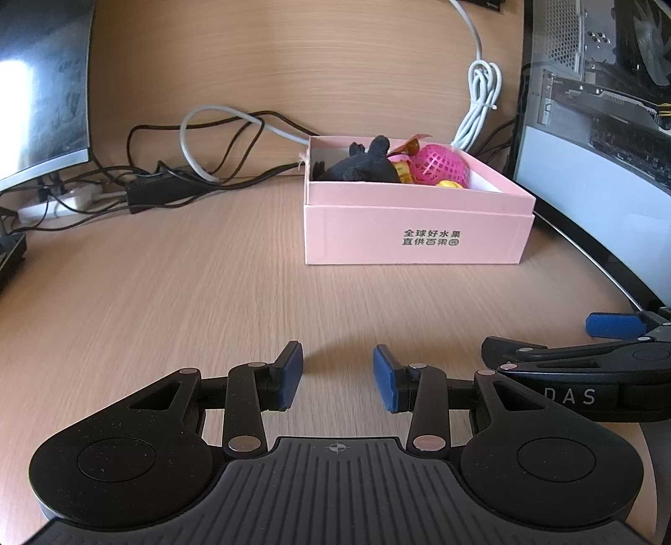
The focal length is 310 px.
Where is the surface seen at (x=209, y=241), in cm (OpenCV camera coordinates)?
(-12.0, -3.6, 27.8)

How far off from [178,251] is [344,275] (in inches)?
6.02

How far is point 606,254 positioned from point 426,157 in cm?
22.3

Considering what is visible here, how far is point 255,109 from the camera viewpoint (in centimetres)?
37.4

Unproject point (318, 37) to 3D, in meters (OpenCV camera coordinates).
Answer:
(-0.024, -0.315, 0.323)

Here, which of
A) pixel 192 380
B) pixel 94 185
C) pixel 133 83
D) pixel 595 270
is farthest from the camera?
pixel 94 185

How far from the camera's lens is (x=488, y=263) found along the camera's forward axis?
0.855 feet

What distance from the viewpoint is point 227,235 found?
0.29 meters

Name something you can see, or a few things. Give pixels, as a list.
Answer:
- cables (184,142)

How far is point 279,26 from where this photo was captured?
30.7 cm

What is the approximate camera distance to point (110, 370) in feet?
0.49

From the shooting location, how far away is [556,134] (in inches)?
10.92

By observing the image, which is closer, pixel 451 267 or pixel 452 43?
pixel 451 267

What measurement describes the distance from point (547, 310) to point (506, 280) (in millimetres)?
46

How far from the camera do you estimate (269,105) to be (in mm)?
373

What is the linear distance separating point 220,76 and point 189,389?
415 millimetres

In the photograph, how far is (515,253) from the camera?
0.26 meters

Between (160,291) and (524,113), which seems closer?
(160,291)
